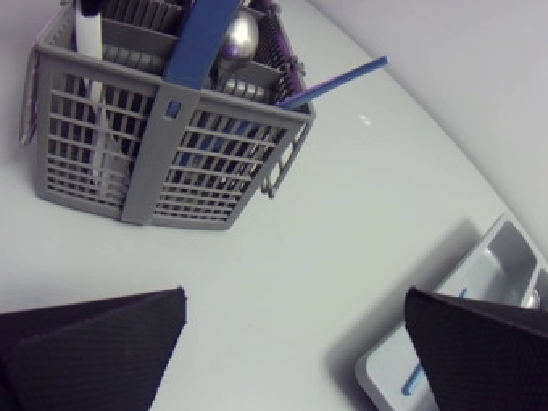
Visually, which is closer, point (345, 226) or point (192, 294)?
point (192, 294)

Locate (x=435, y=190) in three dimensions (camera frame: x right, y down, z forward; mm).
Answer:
(229, -21, 484)

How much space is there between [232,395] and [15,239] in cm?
16.5

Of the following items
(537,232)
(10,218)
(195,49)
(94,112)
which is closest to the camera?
(195,49)

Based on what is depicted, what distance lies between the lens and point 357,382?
239mm

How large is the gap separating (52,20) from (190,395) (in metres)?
0.217

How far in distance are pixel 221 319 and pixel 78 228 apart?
0.112 metres

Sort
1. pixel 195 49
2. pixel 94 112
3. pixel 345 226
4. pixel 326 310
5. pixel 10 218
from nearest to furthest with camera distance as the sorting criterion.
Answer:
pixel 195 49 → pixel 94 112 → pixel 10 218 → pixel 326 310 → pixel 345 226

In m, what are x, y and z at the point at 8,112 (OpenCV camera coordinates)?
(-0.218, -0.075, 0.235)

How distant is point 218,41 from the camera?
147mm

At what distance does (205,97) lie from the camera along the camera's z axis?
0.561 feet

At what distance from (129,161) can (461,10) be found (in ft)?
2.295

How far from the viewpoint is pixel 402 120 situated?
1.923 ft

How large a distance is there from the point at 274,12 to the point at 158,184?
183 mm

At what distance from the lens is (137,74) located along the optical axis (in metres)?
0.153

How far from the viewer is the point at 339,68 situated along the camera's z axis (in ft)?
1.953

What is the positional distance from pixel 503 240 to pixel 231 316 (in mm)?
398

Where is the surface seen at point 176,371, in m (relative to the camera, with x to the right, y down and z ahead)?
(-0.057, 0.095, 0.191)

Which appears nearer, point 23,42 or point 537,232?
point 23,42

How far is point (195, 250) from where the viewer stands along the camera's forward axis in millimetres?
251

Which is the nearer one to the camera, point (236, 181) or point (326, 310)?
point (236, 181)

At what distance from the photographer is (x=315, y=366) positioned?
0.234 m

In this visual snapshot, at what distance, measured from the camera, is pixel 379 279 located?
31.8 centimetres
